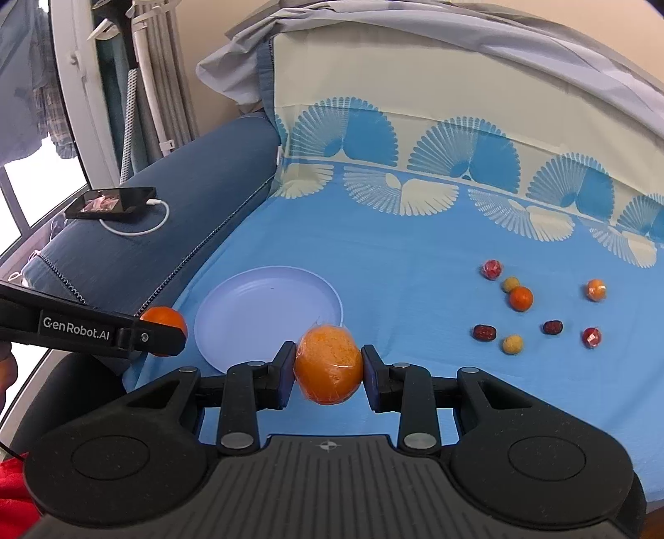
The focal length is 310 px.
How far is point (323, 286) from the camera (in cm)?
43.7
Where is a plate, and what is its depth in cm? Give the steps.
Position in the image: (266, 307)
Endpoints: (196, 345), (326, 281)
Size in pixels = √((326 - 196)² + (345 - 281)²) = 145 px
True size ≈ 19.8 cm
Distance from the camera = focal length · true size / size in pixels = 310 · 19.8 / 145 = 42.3 cm
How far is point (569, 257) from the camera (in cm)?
47.9
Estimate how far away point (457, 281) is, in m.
0.461
